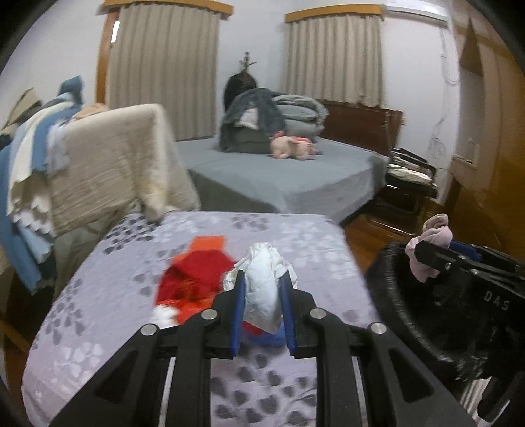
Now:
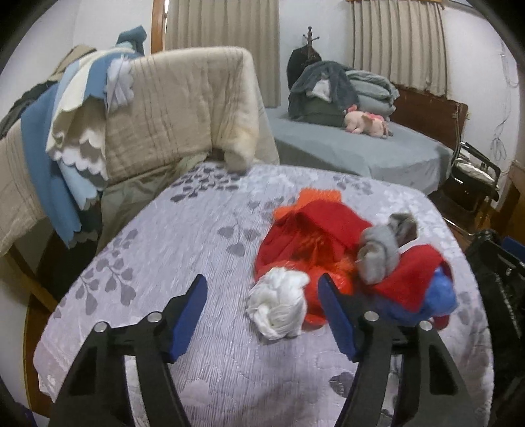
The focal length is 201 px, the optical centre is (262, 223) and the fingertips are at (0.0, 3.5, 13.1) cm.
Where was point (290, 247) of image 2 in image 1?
[173, 289]
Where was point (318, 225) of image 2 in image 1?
[189, 273]
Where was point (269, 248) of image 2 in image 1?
[162, 290]
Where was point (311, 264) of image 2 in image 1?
[186, 301]
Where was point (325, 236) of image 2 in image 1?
[195, 281]
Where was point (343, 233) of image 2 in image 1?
[211, 276]
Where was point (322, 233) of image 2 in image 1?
[193, 278]
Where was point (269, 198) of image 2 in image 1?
[174, 246]
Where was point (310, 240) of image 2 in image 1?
[187, 283]
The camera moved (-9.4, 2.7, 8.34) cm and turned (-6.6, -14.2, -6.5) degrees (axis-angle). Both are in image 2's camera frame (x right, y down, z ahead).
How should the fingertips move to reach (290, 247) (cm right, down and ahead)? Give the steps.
Match in image 1: (173, 289)
Lens distortion: too large to triangulate
Estimated depth ≈ 19.8 cm
Right of the camera = (x - centre x) × depth / focal length = (290 - 262) × 19.8 / 201 = 2.8 cm
Down from the camera = (y - centre y) × depth / focal length = (247 - 223) × 19.8 / 201 = 2.4 cm
Offset = (right, down, depth) - fingertips = (2.8, 2.4, 19.8) - (0.0, 3.5, 13.1) = (2.8, -1.1, 6.7) cm
Is that point where the fingertips would close? no
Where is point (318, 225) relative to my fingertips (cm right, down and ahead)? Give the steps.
Match in image 1: (189, 273)
Lens distortion: too large to triangulate
Estimated depth ≈ 19.0 cm
Right of the camera ≈ 5.5 cm
Down from the camera ≈ 0.2 cm
Offset = (right, down, depth) - fingertips = (5.5, 0.2, 19.0) - (0.0, 3.5, 13.1) = (5.5, -3.3, 5.9) cm
Is that point where the fingertips would close? no
